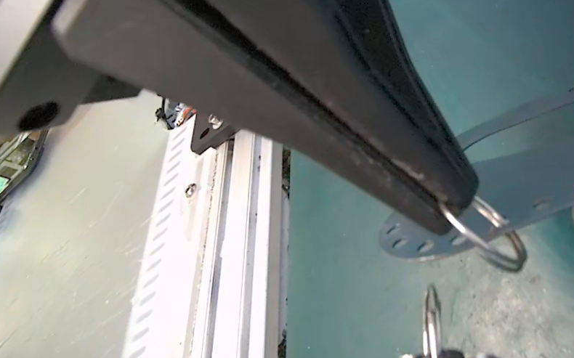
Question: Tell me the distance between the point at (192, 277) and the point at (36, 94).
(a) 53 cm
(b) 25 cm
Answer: b

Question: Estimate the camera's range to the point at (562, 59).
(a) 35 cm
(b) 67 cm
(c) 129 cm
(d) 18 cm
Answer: d

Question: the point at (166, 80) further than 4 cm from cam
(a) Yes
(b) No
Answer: a

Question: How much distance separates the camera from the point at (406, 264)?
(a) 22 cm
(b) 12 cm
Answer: a

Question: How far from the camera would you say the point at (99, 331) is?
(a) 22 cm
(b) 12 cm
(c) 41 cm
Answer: c

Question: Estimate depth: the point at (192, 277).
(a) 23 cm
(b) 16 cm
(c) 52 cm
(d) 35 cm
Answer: d

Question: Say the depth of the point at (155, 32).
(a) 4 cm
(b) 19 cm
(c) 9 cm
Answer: c

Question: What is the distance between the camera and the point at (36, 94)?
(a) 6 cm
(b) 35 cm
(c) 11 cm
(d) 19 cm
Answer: c

